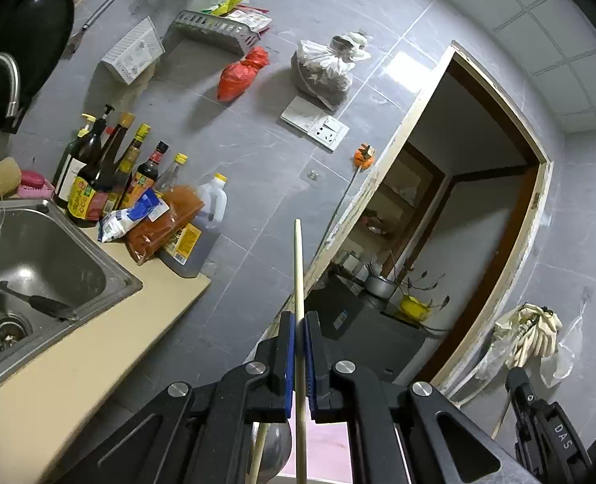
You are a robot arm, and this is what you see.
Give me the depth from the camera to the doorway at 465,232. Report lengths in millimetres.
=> 1381
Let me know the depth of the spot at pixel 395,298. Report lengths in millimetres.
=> 1392
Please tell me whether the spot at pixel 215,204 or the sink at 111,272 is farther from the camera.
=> spot at pixel 215,204
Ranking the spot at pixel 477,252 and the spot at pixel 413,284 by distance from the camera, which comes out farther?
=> spot at pixel 413,284
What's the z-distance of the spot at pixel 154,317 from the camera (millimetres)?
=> 351
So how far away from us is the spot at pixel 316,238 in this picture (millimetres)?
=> 660
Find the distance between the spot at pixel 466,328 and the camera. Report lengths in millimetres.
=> 811
